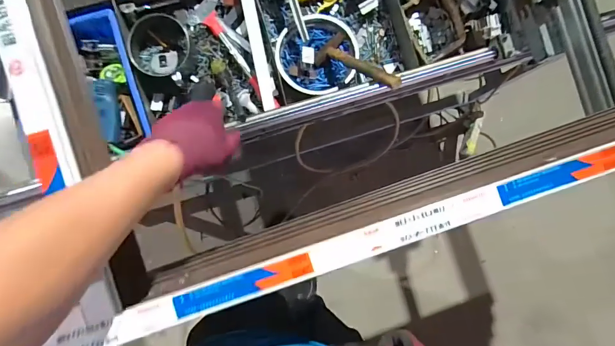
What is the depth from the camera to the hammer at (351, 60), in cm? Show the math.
Opposite edges: (314, 56), (401, 82)
Real size across the view ≈ 20.7 cm
Size in the image = √((401 − 314)² + (82 − 56)²) = 91 px
Focal length ≈ 350 px
Distance from the camera = focal length × real size / size in the image = 350 × 20.7 / 91 = 79.6 cm
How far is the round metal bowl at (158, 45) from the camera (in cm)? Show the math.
Opposite edges: (158, 12), (158, 77)
Real size across the view ≈ 16.0 cm
Size in the image = 77 − 12 = 65 px
Distance from the camera = focal length × real size / size in the image = 350 × 16.0 / 65 = 86.2 cm
